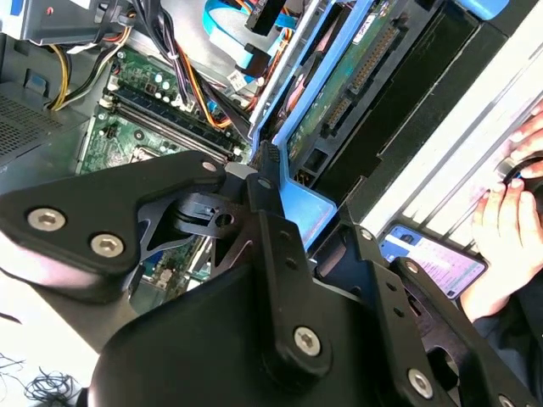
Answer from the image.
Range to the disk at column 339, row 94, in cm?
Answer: Roughly 13.1 cm from the viewpoint.
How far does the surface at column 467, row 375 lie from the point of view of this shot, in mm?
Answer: It's about 86 mm away.
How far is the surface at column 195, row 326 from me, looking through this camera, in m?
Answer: Somewhere near 0.063 m.
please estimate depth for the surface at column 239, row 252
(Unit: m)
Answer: Close to 0.095 m.
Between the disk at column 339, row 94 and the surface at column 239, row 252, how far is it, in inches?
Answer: roughly 3.0 in
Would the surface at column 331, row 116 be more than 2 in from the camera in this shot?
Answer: yes
